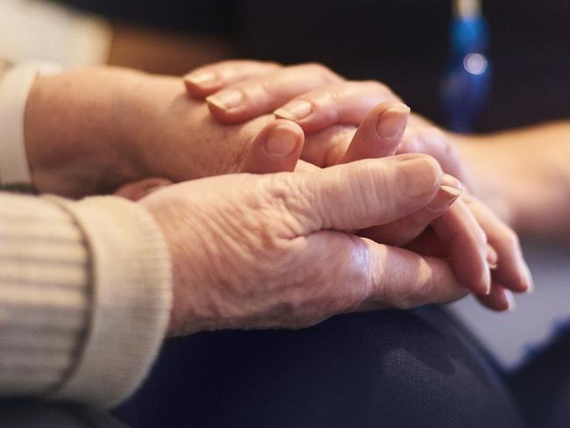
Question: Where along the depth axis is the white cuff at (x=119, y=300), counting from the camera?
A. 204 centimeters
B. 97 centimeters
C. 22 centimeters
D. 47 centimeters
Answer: D

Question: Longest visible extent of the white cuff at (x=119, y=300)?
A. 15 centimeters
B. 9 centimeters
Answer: B

